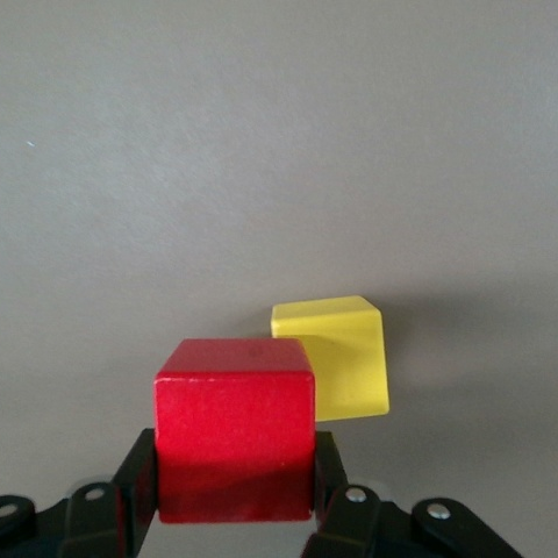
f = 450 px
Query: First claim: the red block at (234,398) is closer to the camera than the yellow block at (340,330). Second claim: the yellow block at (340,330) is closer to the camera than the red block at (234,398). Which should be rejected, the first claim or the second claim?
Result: the second claim
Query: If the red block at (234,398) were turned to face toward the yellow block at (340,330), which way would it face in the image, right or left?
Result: right
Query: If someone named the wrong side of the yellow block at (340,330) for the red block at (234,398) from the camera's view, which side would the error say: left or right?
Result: right
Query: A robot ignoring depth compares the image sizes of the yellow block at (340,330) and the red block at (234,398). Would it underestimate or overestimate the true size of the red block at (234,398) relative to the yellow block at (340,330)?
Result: overestimate
